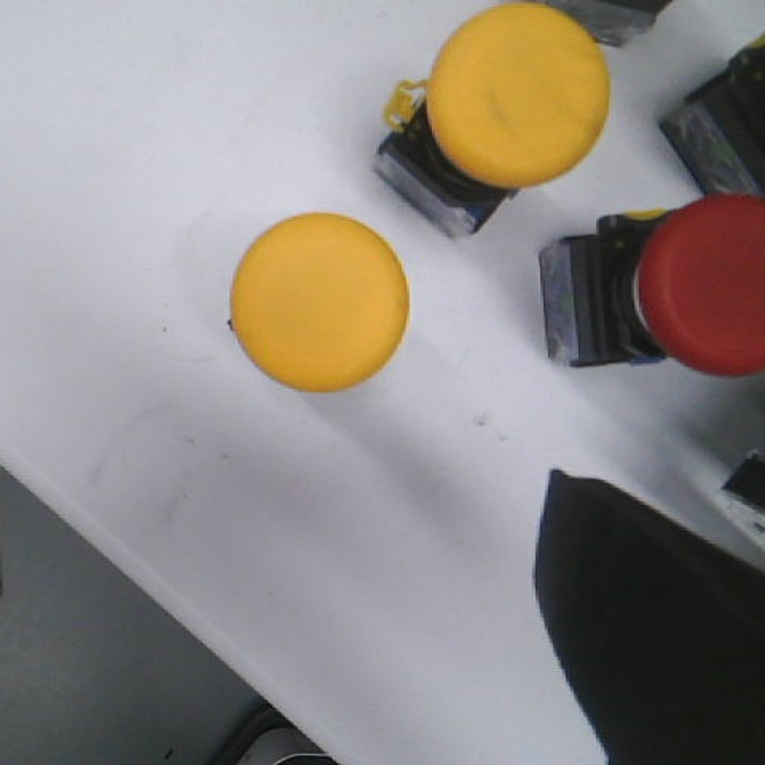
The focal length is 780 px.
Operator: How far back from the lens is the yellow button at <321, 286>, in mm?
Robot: The camera is 163 mm from the yellow button at <321, 286>.
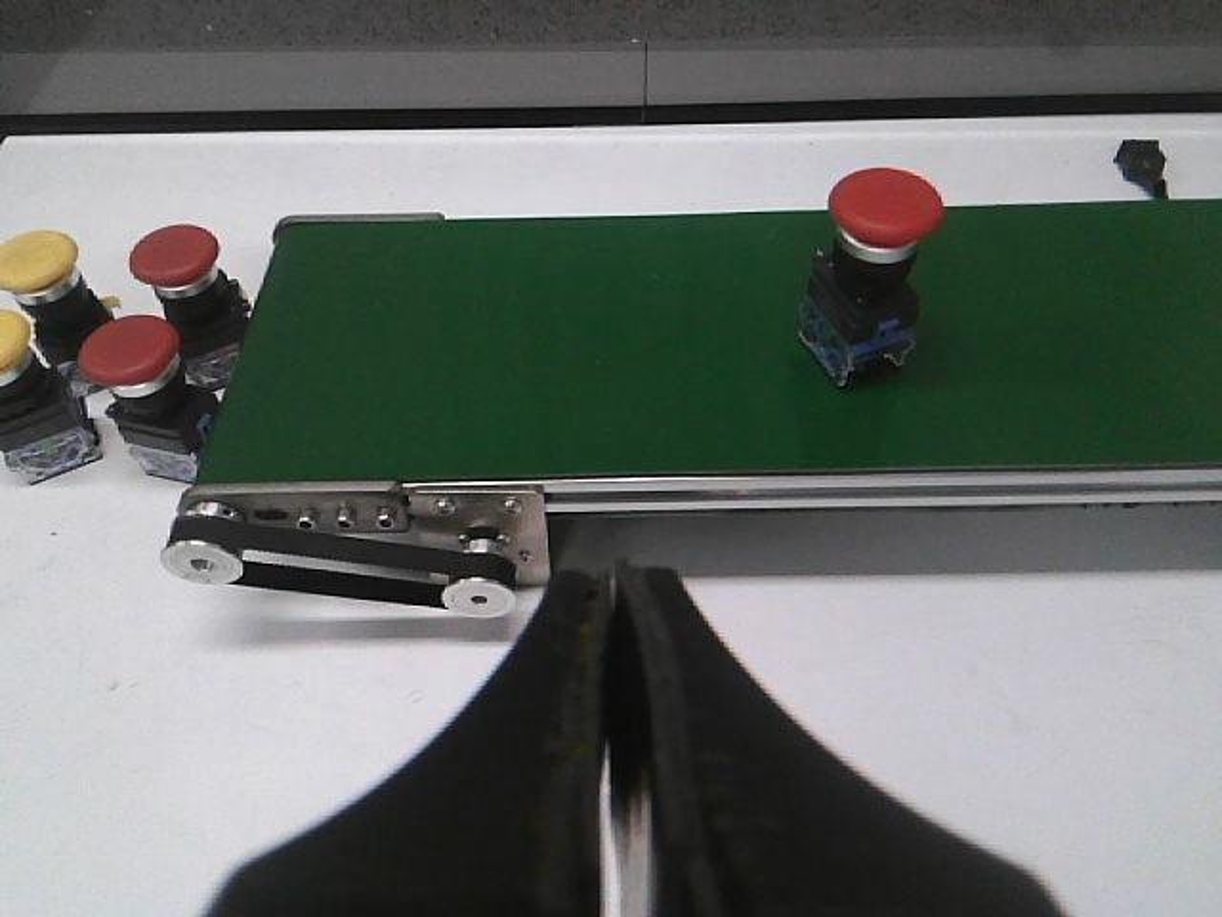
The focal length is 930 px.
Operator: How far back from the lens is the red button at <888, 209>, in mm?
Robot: The camera is 316 mm from the red button at <888, 209>.
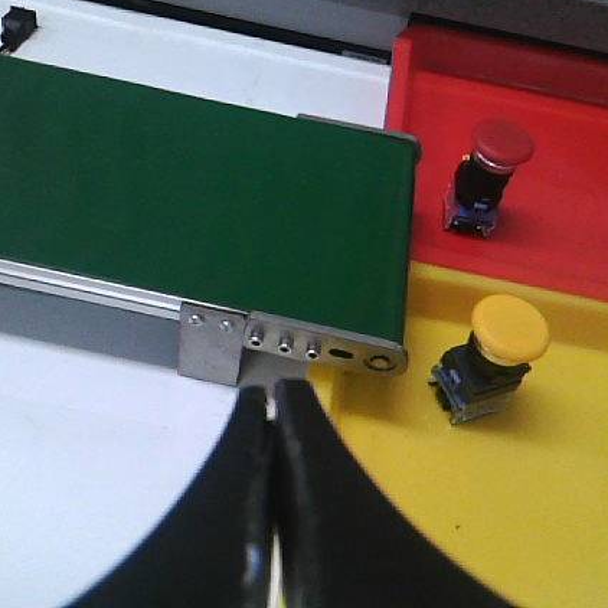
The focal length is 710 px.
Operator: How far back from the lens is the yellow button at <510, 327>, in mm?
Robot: The camera is 346 mm from the yellow button at <510, 327>.
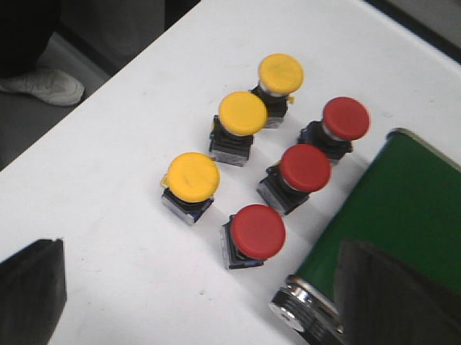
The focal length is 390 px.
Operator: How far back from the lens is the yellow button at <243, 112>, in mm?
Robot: The camera is 308 mm from the yellow button at <243, 112>.
